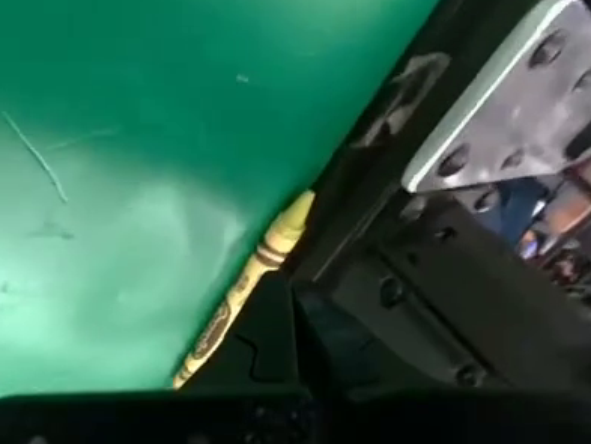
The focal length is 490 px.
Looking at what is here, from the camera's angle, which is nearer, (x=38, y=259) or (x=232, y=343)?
(x=232, y=343)

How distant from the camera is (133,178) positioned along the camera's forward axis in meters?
0.098

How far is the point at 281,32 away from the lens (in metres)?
0.096

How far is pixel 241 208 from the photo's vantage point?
130 mm

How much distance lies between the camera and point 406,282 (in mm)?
128

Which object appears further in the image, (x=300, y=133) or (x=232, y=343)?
(x=300, y=133)

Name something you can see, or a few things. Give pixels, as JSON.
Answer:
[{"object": "yellow crayon", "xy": [244, 291]}]

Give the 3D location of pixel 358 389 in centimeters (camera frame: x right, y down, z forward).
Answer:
(0.8, 2.1, 6.2)

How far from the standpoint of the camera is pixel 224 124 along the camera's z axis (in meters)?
0.104

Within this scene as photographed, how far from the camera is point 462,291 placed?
0.128 meters

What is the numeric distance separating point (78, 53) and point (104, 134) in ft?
0.056

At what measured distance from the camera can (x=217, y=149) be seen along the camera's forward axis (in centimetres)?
10.8

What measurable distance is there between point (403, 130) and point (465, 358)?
5.8 cm

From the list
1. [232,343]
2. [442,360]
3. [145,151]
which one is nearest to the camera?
[232,343]

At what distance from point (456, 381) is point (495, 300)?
25 mm

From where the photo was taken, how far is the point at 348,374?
6.6cm

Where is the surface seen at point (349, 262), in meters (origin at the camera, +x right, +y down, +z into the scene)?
(0.014, 0.010, 0.128)
